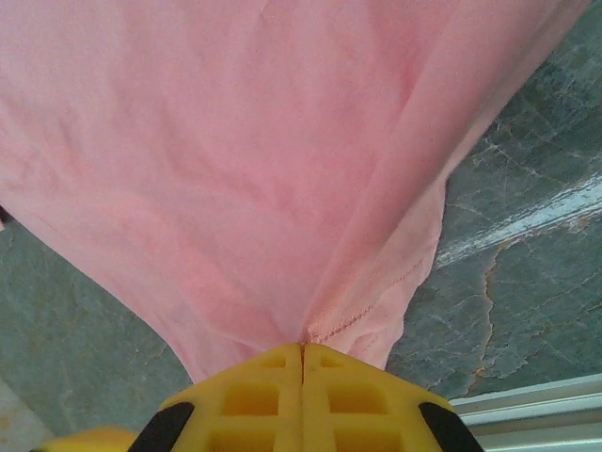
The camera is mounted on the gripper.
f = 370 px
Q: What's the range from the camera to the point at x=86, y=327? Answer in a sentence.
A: The point at x=86, y=327 sits about 37.7 centimetres away.
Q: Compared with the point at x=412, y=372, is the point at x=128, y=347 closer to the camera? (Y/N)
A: N
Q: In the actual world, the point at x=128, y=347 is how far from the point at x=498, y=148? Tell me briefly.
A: Roughly 36.0 centimetres in a straight line.
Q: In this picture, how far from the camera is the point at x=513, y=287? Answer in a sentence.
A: It's roughly 17.1 centimetres from the lens.
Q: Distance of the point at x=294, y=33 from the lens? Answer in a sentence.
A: That's 16.3 centimetres.
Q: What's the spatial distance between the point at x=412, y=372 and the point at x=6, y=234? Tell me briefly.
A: About 39.7 centimetres apart.
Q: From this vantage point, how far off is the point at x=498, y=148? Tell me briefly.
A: Depth: 14.9 centimetres.
